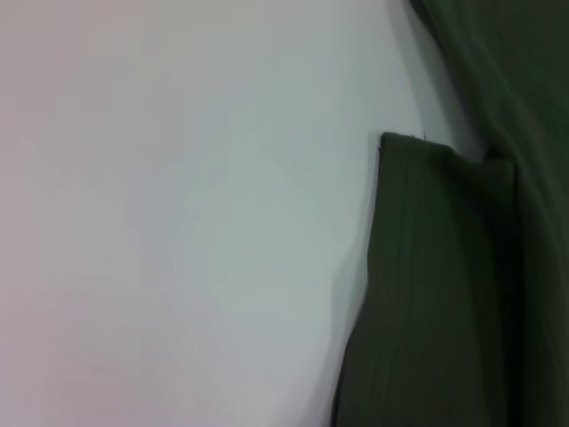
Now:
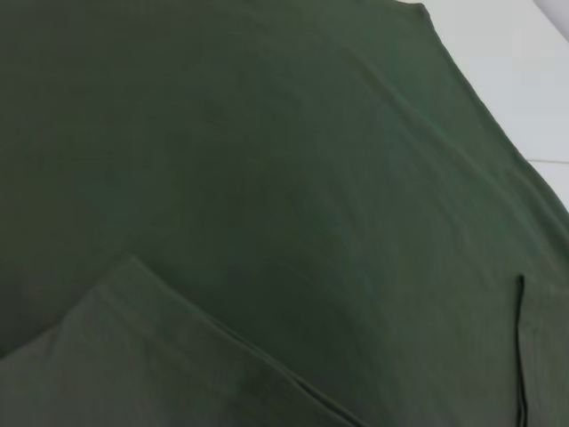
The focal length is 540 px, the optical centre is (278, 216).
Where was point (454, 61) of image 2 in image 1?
out of view
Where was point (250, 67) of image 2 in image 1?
out of view
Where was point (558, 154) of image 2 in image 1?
out of view
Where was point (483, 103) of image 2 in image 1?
out of view
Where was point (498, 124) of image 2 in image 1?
out of view
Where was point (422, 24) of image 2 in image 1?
out of view
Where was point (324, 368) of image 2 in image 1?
out of view
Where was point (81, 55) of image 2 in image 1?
out of view
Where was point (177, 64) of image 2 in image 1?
out of view
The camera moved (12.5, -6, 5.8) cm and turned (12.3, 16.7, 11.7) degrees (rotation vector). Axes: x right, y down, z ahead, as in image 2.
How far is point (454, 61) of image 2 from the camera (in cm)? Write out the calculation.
Match in image 1: out of view, so can't triangulate
Depth by eye ≈ 60.2 cm
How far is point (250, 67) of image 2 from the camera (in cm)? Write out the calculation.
Match in image 1: out of view, so can't triangulate
Depth by eye ≈ 43.5 cm
